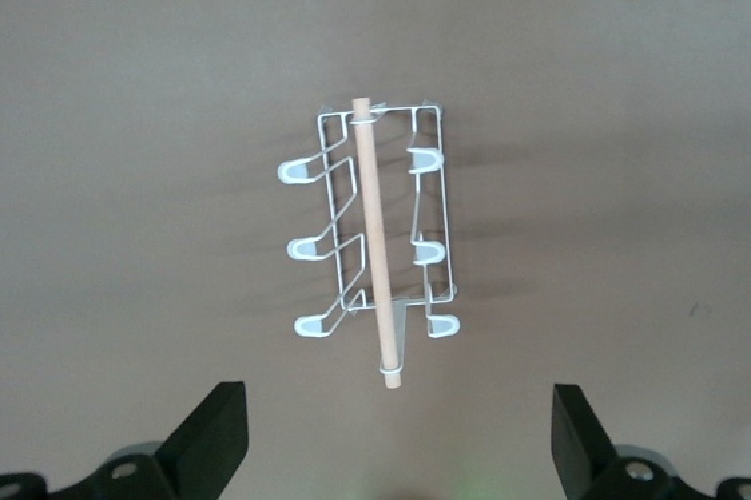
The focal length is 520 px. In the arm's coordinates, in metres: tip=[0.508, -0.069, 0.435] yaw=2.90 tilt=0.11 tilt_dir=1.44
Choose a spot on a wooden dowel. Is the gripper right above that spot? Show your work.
Wooden dowel: pixel (366, 154)
Going straight down, the gripper lands at: (418, 201)
Error right in the image ≈ -0.035 m
Error up in the image ≈ 0.064 m
Image right, in the arm's axes = (cos(yaw), sin(yaw)) = (cos(2.90), sin(2.90)) = (-0.971, 0.239)
Image up, in the arm's axes = (-sin(yaw), cos(yaw)) = (-0.239, -0.971)
Move = error right × image right + error up × image up = -0.035 × (-0.971, 0.239) + 0.064 × (-0.239, -0.971) = (0.019, -0.071) m
New position = tip + move = (0.508, -0.069) + (0.019, -0.071) = (0.527, -0.140) m
Distance to move = √(0.019² + (-0.071)²) = 0.073 m
Lined up (within 0.02 m)? 0.073 ≥ 0.02, so no
